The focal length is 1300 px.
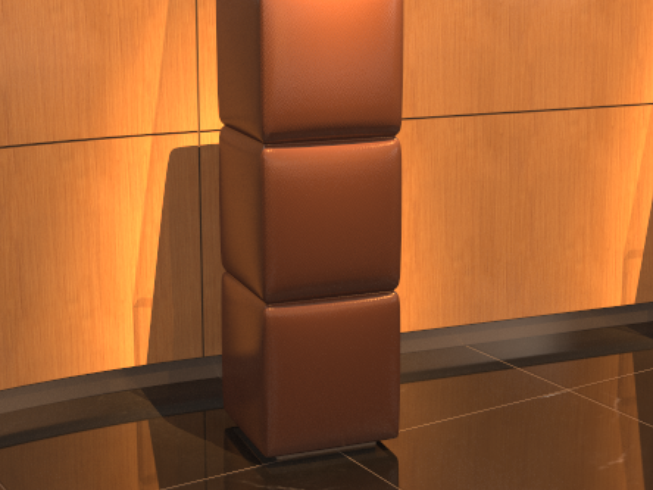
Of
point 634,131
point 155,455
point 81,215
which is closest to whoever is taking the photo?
point 155,455

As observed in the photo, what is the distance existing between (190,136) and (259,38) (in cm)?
89

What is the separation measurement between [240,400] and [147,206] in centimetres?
80

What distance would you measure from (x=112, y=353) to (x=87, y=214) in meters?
0.52

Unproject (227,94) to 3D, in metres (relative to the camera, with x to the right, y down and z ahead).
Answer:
(-0.31, -0.47, 4.06)

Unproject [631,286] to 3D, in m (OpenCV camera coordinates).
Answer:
(1.25, 0.17, 5.40)

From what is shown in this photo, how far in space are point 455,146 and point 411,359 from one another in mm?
838

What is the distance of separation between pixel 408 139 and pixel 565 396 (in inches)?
43.1

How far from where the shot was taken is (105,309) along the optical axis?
457 centimetres

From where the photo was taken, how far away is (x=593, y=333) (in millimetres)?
5383

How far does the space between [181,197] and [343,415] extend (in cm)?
103

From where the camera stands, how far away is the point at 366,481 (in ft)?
13.0

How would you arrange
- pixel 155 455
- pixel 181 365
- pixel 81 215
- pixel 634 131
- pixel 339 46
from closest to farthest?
pixel 339 46, pixel 155 455, pixel 81 215, pixel 181 365, pixel 634 131

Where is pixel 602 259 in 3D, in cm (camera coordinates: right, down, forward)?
(112, 6, 532)

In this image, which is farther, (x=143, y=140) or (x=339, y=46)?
(x=143, y=140)

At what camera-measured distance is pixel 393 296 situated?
4.09m

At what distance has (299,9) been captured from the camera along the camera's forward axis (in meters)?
3.74

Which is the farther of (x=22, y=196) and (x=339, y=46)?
(x=22, y=196)

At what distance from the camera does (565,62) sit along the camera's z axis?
16.6ft

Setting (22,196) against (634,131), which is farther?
(634,131)

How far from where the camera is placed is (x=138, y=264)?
459 cm

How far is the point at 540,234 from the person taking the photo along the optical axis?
5.18 m

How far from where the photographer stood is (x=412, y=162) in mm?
4902
